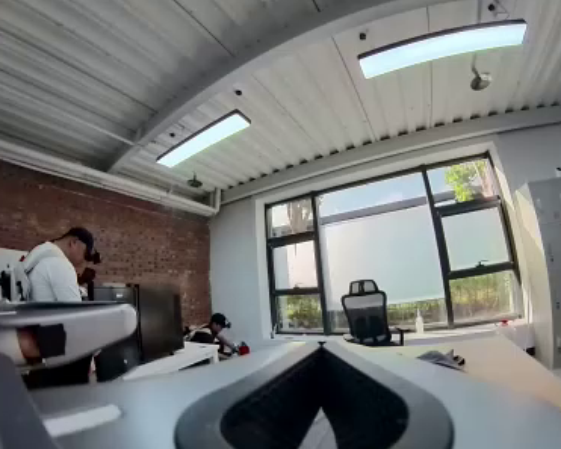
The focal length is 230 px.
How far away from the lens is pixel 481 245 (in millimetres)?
2090

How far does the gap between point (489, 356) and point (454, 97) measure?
97.18 inches

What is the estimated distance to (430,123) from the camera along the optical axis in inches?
89.05

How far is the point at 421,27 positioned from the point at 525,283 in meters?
2.739

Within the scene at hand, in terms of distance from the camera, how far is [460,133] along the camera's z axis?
209.8 centimetres

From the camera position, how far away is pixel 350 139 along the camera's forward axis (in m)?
2.716

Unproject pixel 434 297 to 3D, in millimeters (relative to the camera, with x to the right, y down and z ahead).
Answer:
(1874, 909, 2325)

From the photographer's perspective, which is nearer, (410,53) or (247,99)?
(410,53)

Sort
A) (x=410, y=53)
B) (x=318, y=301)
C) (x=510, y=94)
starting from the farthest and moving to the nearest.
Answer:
(x=318, y=301) > (x=510, y=94) > (x=410, y=53)

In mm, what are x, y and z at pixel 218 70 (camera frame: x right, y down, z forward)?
(-524, -1205, 1621)

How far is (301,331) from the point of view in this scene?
3.240 meters

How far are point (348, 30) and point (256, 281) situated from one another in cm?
323.0

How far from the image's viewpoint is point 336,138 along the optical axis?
2685 millimetres

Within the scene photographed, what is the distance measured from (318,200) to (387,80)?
200.6 cm

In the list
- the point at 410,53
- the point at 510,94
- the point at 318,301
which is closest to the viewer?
the point at 410,53

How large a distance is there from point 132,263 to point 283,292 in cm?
222.8

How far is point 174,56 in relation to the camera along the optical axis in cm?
151.7

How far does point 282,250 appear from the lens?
12.084 feet

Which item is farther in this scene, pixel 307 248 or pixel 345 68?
pixel 307 248

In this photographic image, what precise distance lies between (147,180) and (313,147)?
2.592m

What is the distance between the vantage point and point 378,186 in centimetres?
300.6

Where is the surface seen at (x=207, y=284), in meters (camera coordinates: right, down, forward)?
(-1.289, 1.046, 3.934)

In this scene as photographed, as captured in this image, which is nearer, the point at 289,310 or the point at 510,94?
the point at 510,94
